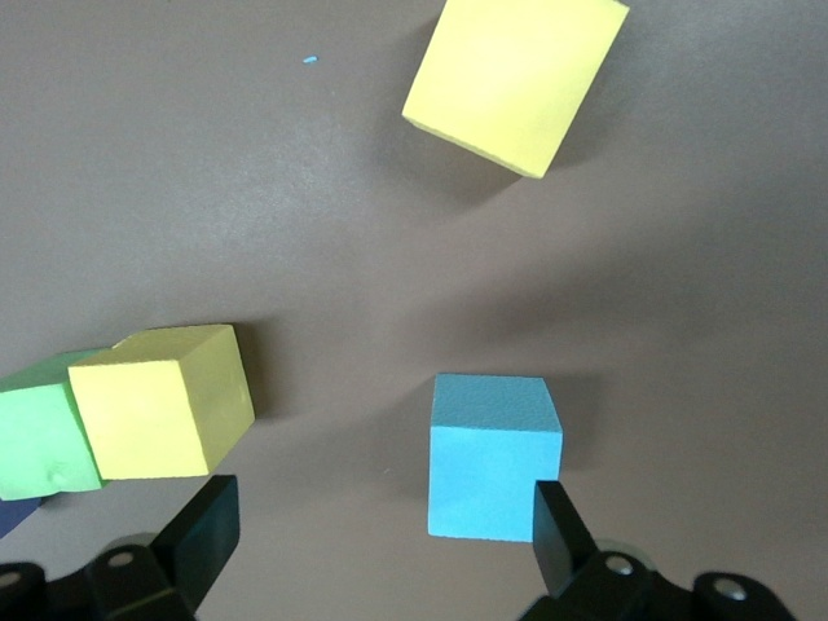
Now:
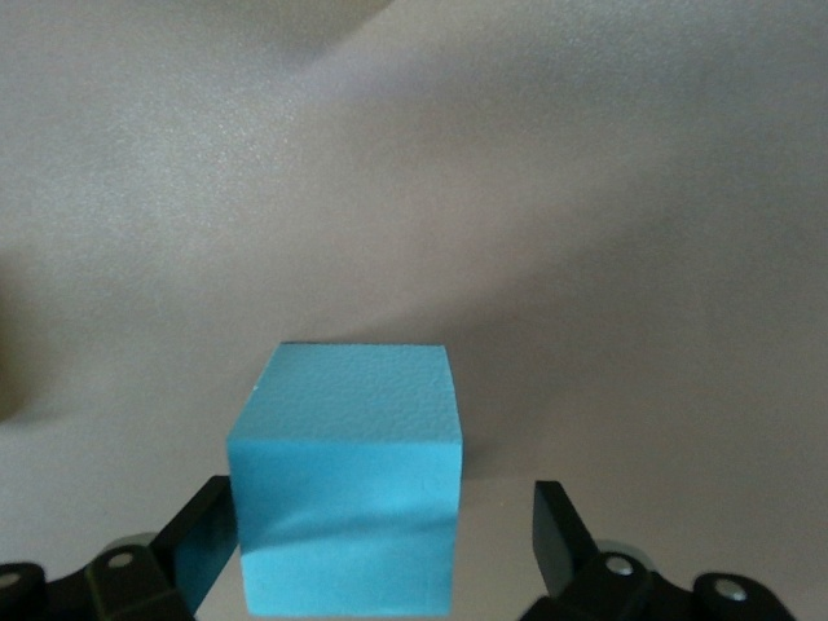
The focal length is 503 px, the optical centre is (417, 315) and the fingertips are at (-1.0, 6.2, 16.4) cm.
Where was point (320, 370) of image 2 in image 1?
[469, 390]
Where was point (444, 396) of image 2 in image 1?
[548, 408]
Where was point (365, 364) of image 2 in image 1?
[495, 387]
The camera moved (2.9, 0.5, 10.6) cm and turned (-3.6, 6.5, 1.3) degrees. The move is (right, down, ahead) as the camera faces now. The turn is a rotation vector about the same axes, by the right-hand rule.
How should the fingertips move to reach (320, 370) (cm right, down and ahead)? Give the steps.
In image 1: (469, 390)
Lens distortion: small
Without the rotation = (469, 390) rotated by (3.6, -6.5, -1.3) degrees = (413, 357)
Disparity in x = 413 − 320 = 93 px
Pixels from centre = 413 − 417 = -4 px
Depth = (focal length × move right − pixels from centre × move ahead) / disparity = (503 × 2.9 − (-4) × 10.6) / 93 = (1458.7 − (-42.4)) / 93 = 1501.1 / 93 = 16.1 cm
Right of the camera = (x − centre x) × depth / focal length = (320 − 417) × 16.1 / 503 = -3.1 cm
Down from the camera = (y − centre y) × depth / focal length = (370 − 315) × 16.1 / 503 = 1.8 cm
Offset = (right, down, depth) − fingertips = (-3.1, 1.8, 16.1) − (-1.0, 6.2, 16.4) = (-2.1, -4.4, -0.3) cm
Would closing now pinch that exact spot? no
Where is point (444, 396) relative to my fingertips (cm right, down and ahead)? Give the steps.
In image 1: (548, 408)
Lens distortion: small
Without the rotation = (548, 408) rotated by (3.6, -6.5, -1.3) degrees = (489, 372)
Disparity in x = 489 − 444 = 45 px
Pixels from centre = 489 − 417 = 72 px
Depth = (focal length × move right − pixels from centre × move ahead) / disparity = (503 × 2.9 − 72 × 10.6) / 45 = (1458.7 − 763.2) / 45 = 695.5 / 45 = 15.5 cm
Right of the camera = (x − centre x) × depth / focal length = (444 − 417) × 15.5 / 503 = 0.8 cm
Down from the camera = (y − centre y) × depth / focal length = (396 − 315) × 15.5 / 503 = 2.5 cm
Offset = (right, down, depth) − fingertips = (0.8, 2.5, 15.5) − (-1.0, 6.2, 16.4) = (1.8, -3.7, -0.9) cm
Would closing now pinch that exact spot? no
